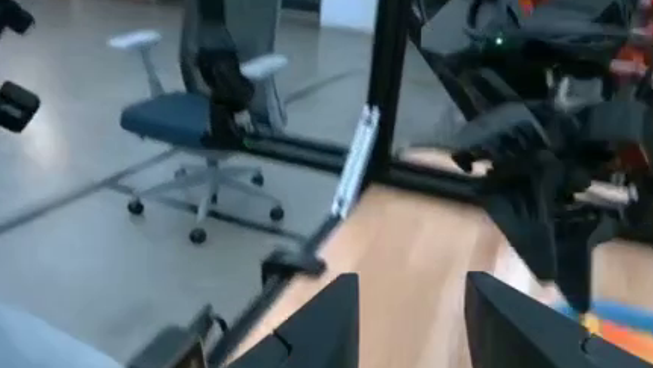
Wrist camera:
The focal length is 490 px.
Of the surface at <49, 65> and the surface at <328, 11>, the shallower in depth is the surface at <49, 65>.
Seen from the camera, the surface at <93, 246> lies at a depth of 1.96 meters.
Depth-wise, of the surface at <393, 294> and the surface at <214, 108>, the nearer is the surface at <393, 294>.
